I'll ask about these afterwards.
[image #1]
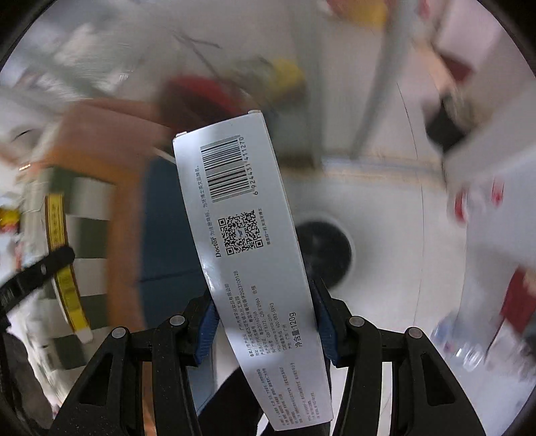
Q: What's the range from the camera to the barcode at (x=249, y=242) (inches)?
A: 3.7 in.
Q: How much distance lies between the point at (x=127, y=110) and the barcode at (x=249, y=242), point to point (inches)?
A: 16.8 in.
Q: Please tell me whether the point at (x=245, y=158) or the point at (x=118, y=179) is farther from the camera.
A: The point at (x=118, y=179).
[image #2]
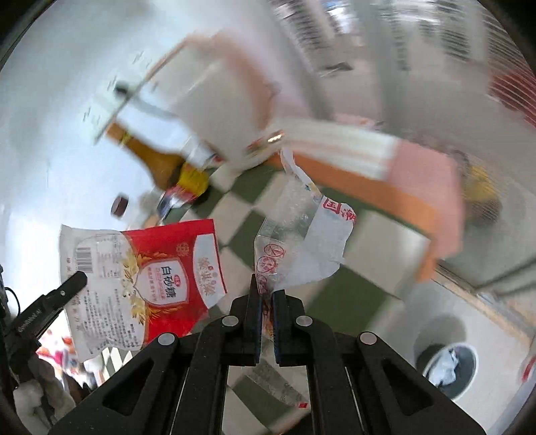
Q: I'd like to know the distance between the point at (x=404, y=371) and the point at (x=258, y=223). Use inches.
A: 10.9 in.
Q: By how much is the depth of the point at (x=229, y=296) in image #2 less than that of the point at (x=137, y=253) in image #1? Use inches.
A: 6.2 in.
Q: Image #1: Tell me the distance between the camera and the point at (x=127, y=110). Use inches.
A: 12.1 in.
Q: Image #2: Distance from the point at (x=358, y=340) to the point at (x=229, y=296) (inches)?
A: 9.6 in.
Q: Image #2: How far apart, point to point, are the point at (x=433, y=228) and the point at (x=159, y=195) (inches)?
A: 22.9 in.
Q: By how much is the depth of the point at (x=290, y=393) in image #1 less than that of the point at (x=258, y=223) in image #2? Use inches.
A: 8.5 in.
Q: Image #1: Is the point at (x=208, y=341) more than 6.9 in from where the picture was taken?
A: Nope.
